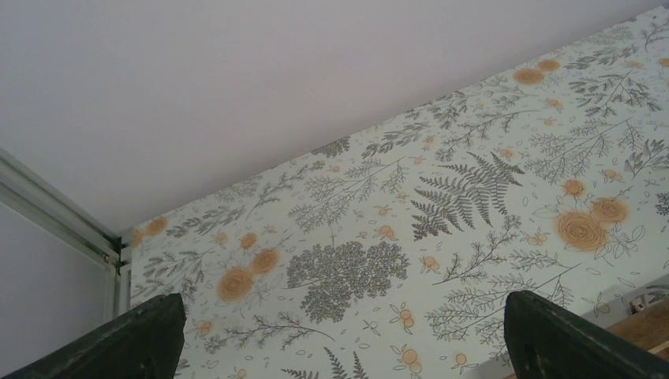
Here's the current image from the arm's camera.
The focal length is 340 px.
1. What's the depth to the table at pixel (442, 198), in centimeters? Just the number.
39.5
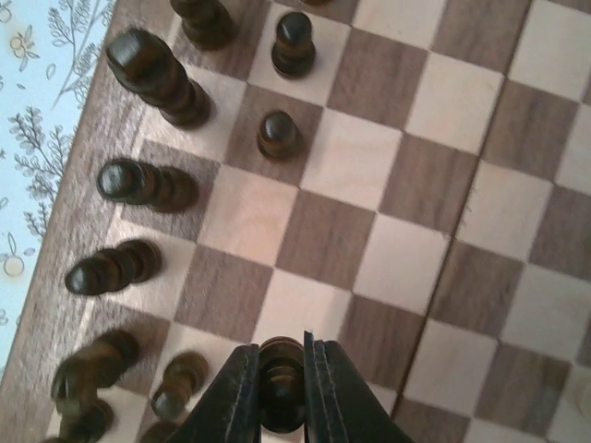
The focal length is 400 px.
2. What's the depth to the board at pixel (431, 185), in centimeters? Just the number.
14.7
